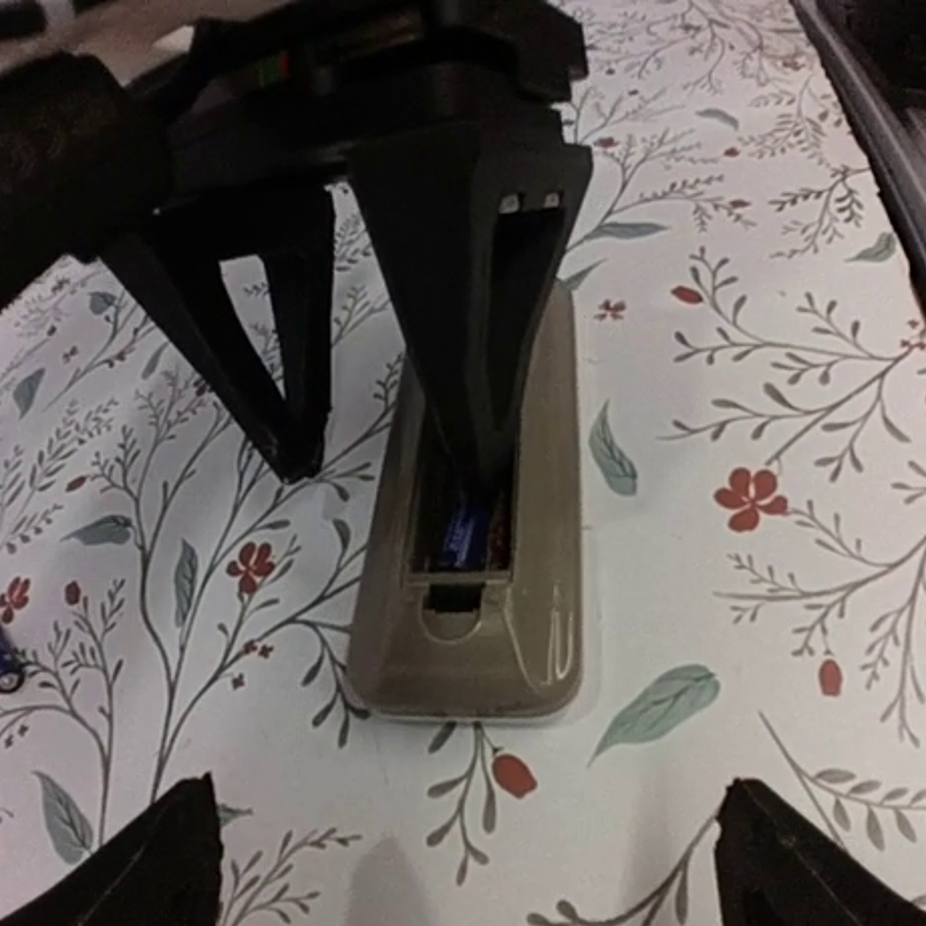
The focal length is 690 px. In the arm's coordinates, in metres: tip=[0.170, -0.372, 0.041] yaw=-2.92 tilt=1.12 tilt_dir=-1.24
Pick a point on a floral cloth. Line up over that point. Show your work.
Floral cloth: at (792, 633)
Spot straight below the gripper: (510, 849)
Error right in the image ~ 0.064 m
Error up in the image ~ 0.039 m
Image right, in the arm's axes = (cos(yaw), sin(yaw)) = (cos(-2.92), sin(-2.92)) = (-0.976, -0.220)
Image up, in the arm's axes = (-sin(yaw), cos(yaw)) = (0.220, -0.976)
Move = error right * image right + error up * image up = 0.064 * (-0.976, -0.220) + 0.039 * (0.220, -0.976) = (-0.054, -0.052) m
New position = tip + move = (0.170, -0.372) + (-0.054, -0.052) = (0.116, -0.424) m
Length of the move = sqrt((-0.054)**2 + (-0.052)**2) = 0.075 m
Lined up already (within 0.02 m)? 0.075 >= 0.02, so no
